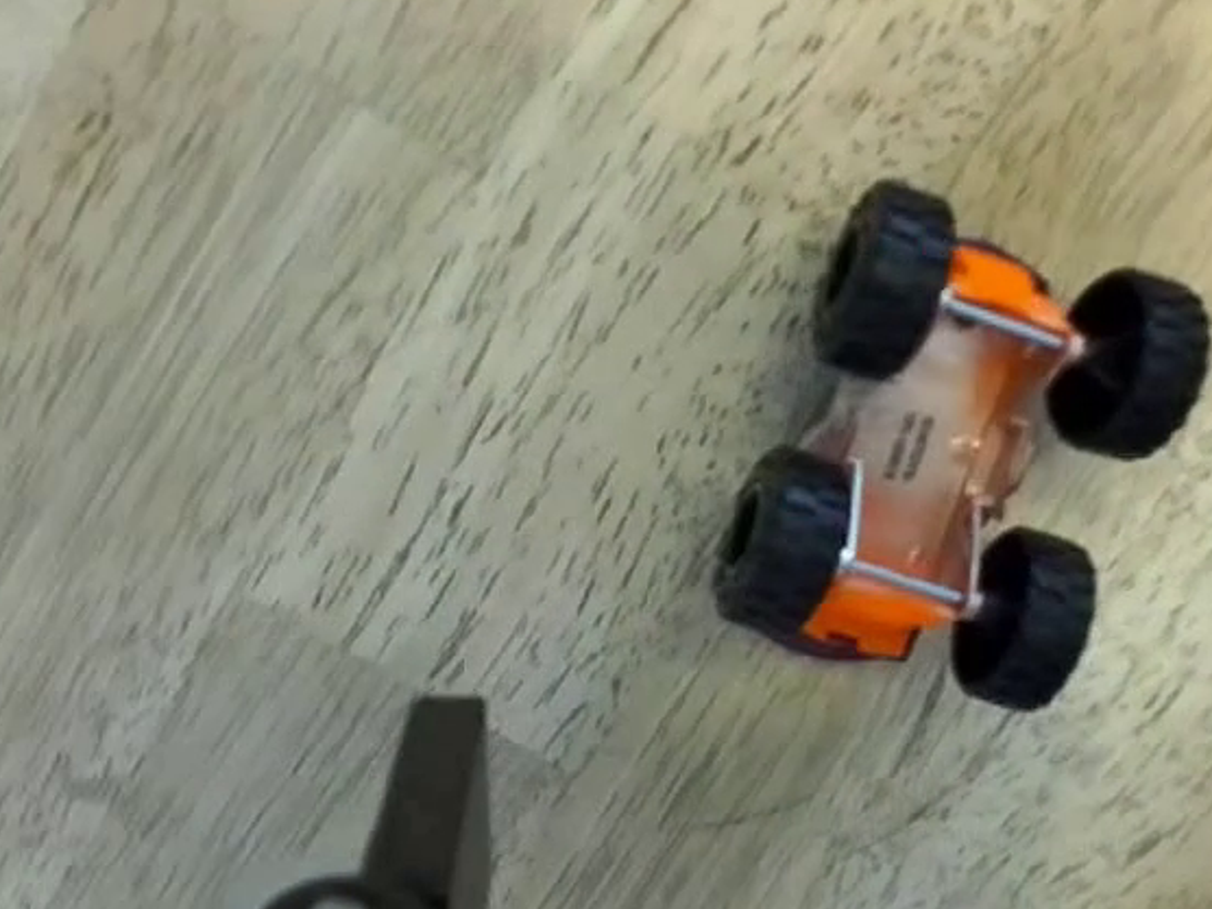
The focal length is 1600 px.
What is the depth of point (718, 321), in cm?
26.1
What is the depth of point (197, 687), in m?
0.279
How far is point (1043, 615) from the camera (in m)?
0.253
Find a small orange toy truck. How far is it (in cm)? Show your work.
Position in the image: (868, 559)
Endpoints: (884, 660), (1036, 272)
Size in the image = √((1036 − 884)² + (660 − 272)²) = 417 px
True size ≈ 6.8 cm
Depth = focal length × true size ÷ size in the image = 1600 × 6.8 ÷ 417 = 26.1 cm
